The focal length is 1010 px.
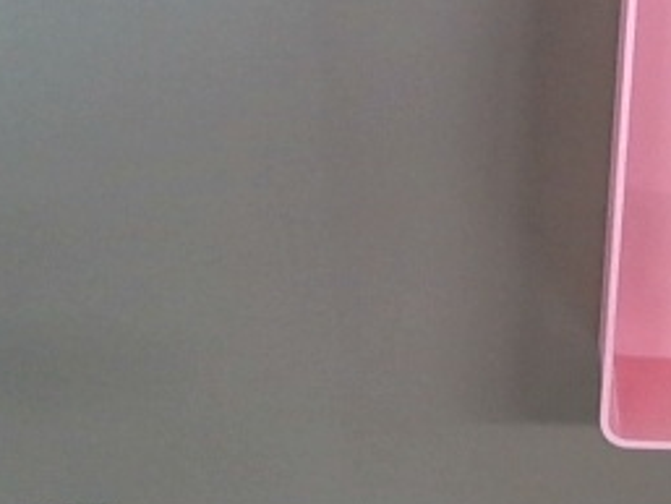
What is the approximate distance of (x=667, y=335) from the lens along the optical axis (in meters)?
0.596

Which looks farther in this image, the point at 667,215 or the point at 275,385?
the point at 275,385

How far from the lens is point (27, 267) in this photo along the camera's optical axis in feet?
2.113

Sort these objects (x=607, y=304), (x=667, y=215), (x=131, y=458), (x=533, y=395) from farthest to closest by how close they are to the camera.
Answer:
(x=131, y=458), (x=533, y=395), (x=667, y=215), (x=607, y=304)

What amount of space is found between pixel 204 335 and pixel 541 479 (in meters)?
0.227

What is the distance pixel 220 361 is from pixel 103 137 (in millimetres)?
153

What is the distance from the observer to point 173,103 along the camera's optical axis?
0.602m

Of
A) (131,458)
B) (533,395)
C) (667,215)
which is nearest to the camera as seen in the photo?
(667,215)

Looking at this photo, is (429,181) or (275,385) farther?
(275,385)

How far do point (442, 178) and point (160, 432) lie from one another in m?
0.240

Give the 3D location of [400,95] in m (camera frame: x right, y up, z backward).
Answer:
(0.038, 0.091, -0.581)

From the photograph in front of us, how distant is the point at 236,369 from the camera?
643 millimetres

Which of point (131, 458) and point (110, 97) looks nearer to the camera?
point (110, 97)

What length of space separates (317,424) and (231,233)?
0.429 ft

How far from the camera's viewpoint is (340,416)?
25.27 inches

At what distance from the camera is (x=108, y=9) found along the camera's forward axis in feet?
1.944

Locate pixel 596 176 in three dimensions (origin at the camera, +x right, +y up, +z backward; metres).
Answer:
(0.152, 0.044, -0.576)

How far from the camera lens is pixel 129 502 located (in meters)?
0.679

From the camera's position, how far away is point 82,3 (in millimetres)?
594

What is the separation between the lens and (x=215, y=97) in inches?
23.52

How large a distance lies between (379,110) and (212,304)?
157 millimetres

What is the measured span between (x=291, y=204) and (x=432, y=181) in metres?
0.085

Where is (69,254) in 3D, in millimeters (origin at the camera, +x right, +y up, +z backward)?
(-157, 0, -638)
